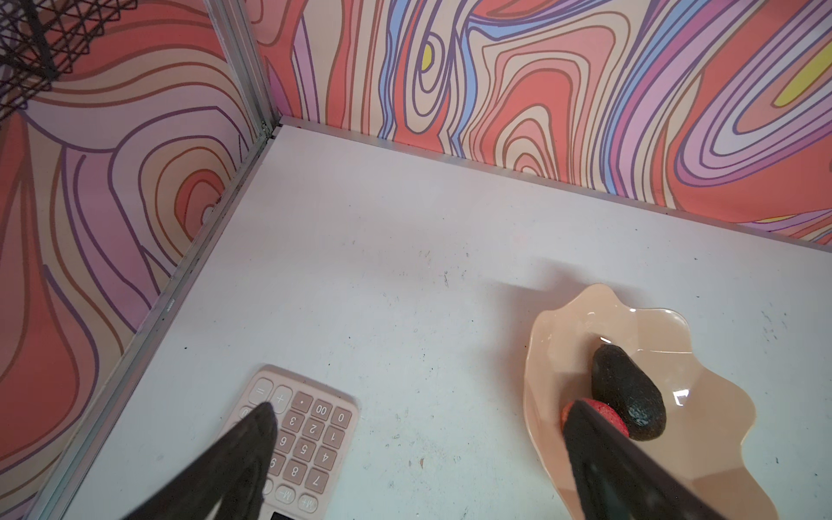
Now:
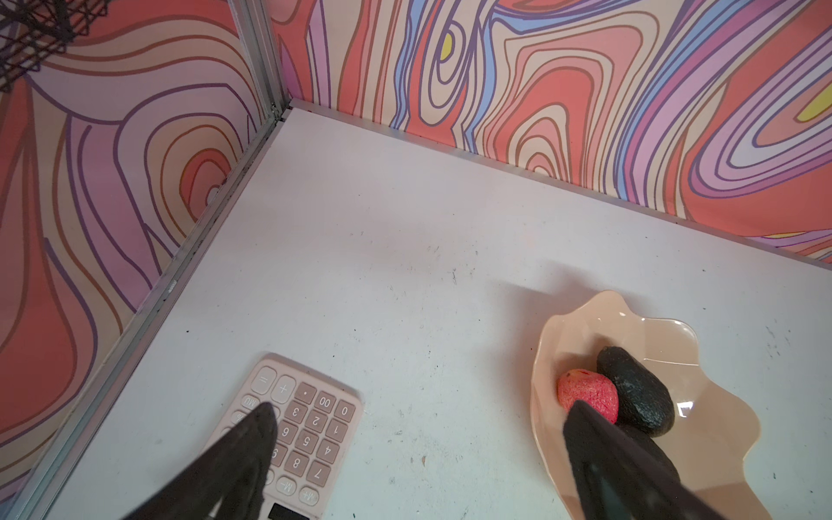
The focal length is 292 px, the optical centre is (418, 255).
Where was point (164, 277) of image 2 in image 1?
[162, 297]
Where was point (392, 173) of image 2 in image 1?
[382, 182]
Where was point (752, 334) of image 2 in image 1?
[747, 319]
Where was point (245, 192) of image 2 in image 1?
[239, 209]
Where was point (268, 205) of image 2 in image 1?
[261, 221]
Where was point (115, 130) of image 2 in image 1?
[108, 157]
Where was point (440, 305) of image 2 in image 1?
[432, 308]
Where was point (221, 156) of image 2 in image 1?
[214, 176]
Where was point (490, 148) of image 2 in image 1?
[477, 152]
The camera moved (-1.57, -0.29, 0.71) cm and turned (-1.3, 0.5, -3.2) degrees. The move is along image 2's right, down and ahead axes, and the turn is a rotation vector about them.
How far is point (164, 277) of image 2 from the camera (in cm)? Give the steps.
In image 1: (162, 297)
Lens distortion: small
Corrected for the turn = (162, 297) rotated by (1.3, -0.5, 3.2) degrees = (156, 276)
Disparity in x = 156 − 164 = -8 px, too small to triangulate
Depth by eye ≈ 38.0 cm
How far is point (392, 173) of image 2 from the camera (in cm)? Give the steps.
In image 1: (382, 182)
Lens distortion: small
Corrected for the turn = (382, 182) rotated by (1.3, -0.5, 3.2) degrees = (384, 173)
Disparity in x = 384 − 392 = -8 px, too small to triangulate
Depth by eye ≈ 46.0 cm
